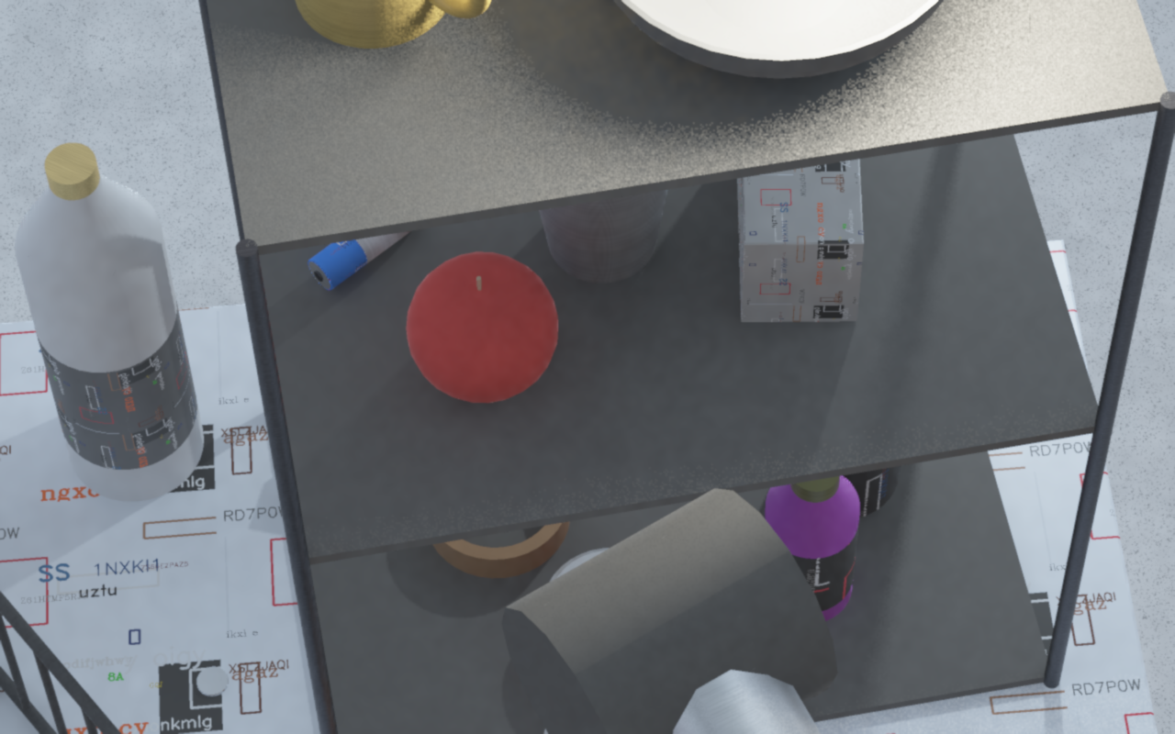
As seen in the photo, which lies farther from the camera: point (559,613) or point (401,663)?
point (401,663)
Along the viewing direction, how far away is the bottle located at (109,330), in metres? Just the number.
2.12
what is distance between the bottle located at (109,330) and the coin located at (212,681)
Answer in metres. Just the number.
0.24
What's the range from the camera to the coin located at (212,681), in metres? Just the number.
2.21
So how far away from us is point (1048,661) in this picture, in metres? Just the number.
2.18
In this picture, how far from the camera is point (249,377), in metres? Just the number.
2.33
